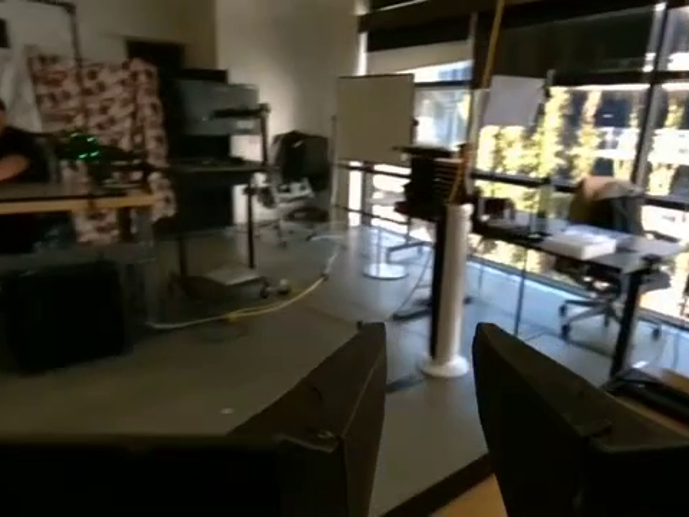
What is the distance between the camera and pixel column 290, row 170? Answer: 4.72 m
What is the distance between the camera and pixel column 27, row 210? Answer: 2.47 m
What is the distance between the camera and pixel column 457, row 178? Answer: 2.34 m
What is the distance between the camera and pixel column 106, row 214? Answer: 2.88 m
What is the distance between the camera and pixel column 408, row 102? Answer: 3.99 m
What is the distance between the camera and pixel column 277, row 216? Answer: 4.90 m
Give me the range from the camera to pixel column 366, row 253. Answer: 4.56 m
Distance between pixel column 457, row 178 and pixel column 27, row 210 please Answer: 2.16 m
